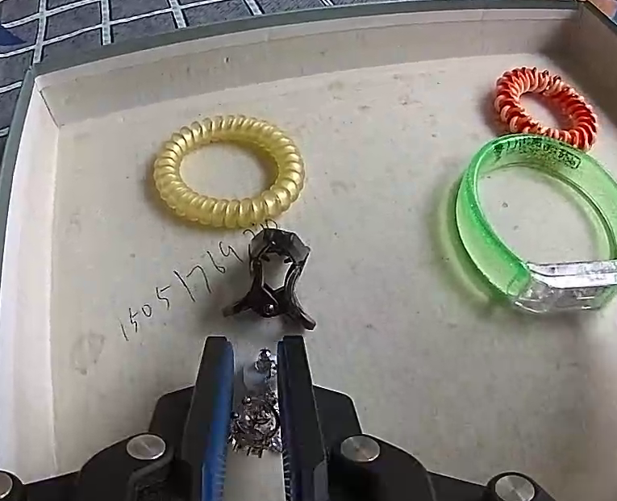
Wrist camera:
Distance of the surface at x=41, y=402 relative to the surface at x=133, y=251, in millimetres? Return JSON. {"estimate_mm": 61}
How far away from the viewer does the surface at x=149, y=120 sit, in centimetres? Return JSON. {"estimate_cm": 20.1}
